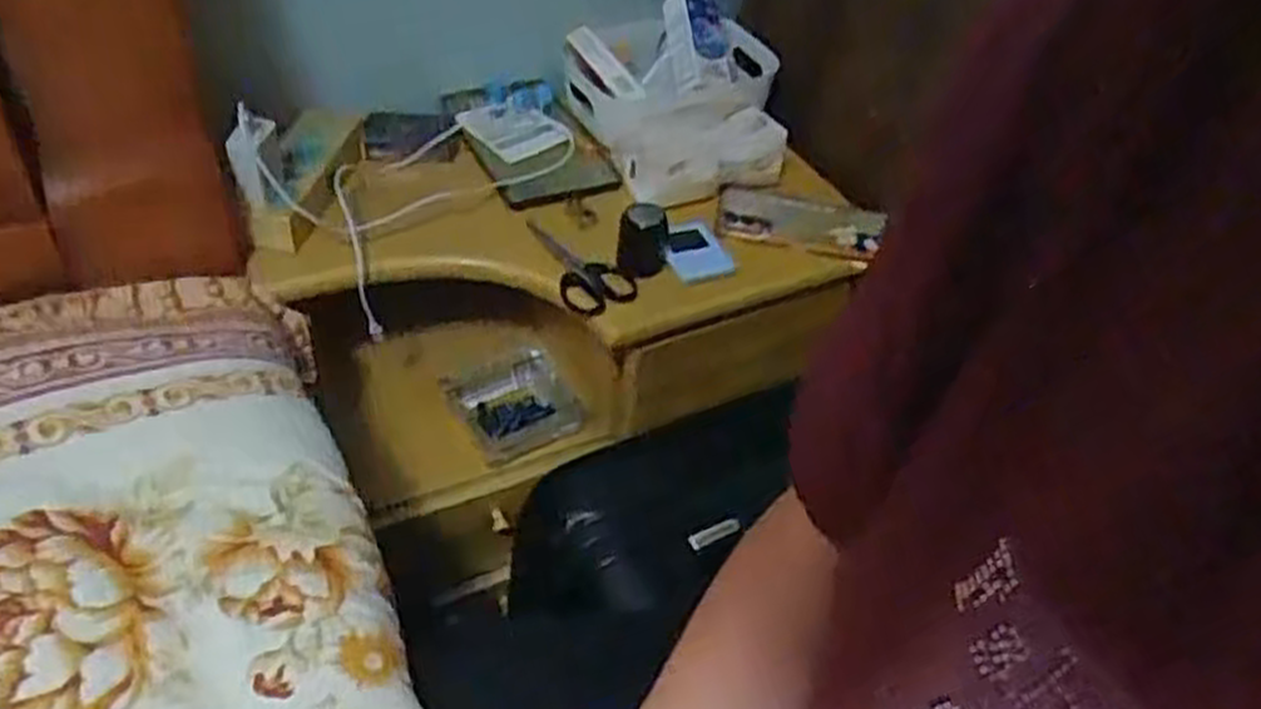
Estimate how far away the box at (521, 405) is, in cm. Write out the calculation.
Edge pixels: (468, 426), (568, 383)
Real size ≈ 10.3 cm
Size in the image = sqrt((568 - 468)^2 + (426 - 383)^2) = 109 px
Focal length ≈ 990 px
Distance from the camera = focal length * real size / size in the image = 990 * 10.3 / 109 = 93.6 cm
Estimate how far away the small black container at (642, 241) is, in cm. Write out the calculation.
Edge pixels: (646, 203), (639, 279)
Real size ≈ 6.4 cm
Size in the image = sqrt((646 - 639)^2 + (279 - 203)^2) = 76 px
Distance from the camera = focal length * real size / size in the image = 990 * 6.4 / 76 = 83.4 cm
